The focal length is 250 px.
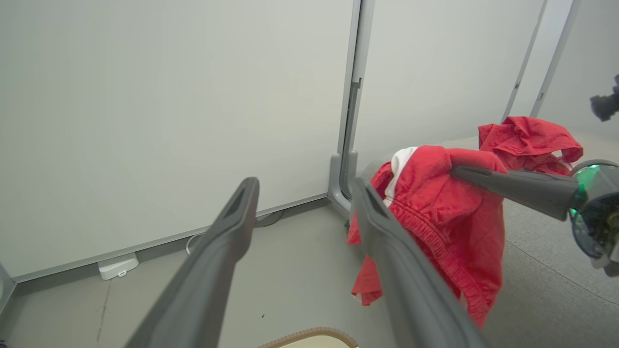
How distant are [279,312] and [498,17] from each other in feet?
4.42

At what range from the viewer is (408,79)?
34.40 inches

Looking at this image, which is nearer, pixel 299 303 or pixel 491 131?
pixel 491 131

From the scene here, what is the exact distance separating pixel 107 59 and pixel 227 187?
40.2cm

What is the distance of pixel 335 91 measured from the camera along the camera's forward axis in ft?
2.49

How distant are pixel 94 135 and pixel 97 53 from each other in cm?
17.0

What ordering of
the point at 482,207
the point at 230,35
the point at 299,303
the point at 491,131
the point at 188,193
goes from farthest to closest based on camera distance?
1. the point at 188,193
2. the point at 299,303
3. the point at 230,35
4. the point at 491,131
5. the point at 482,207

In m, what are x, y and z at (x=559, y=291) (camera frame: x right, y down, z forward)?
(0.326, 0.154, 0.298)

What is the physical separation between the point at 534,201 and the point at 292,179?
70.1 cm

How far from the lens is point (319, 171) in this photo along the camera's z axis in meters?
0.87

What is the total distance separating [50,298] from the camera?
0.59 meters

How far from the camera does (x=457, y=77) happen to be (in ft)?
3.25

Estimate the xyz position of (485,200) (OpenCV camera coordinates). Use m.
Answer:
(0.140, 0.021, 0.188)

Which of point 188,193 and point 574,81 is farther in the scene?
point 574,81

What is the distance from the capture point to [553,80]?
43.57 inches

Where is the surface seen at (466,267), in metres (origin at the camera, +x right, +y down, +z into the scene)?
(0.132, 0.079, 0.201)

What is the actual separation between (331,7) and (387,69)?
11.21 inches

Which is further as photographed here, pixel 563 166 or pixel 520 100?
pixel 520 100

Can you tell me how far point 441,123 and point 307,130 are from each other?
2.257ft

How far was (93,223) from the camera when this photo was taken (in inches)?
23.13

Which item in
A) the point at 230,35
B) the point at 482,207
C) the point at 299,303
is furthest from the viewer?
the point at 299,303

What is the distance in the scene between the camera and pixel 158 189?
630 mm

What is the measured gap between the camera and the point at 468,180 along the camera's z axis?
0.19 meters
